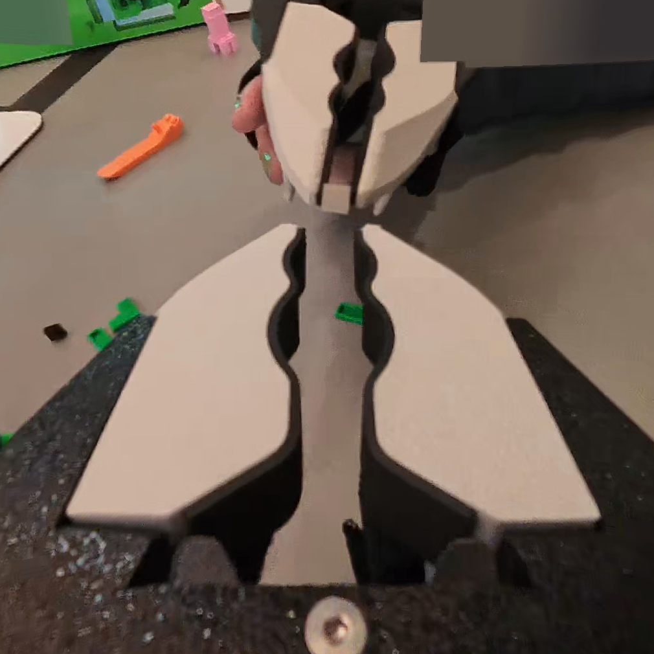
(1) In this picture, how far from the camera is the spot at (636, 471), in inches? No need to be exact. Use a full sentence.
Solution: Measured from the camera, the spot at (636, 471) is 3 inches away.
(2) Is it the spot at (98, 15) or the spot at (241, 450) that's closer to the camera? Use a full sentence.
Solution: Of the spot at (98, 15) and the spot at (241, 450), nearest the camera position is the spot at (241, 450).
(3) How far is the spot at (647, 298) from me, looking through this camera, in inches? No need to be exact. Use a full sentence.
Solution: The spot at (647, 298) has a depth from the camera of 9 inches.
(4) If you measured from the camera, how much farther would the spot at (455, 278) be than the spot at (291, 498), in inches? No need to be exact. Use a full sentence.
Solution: From the camera, the spot at (455, 278) is more distant than the spot at (291, 498) by 1 inch.
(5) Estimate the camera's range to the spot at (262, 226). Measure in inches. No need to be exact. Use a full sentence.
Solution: Measured from the camera, the spot at (262, 226) is 12 inches away.
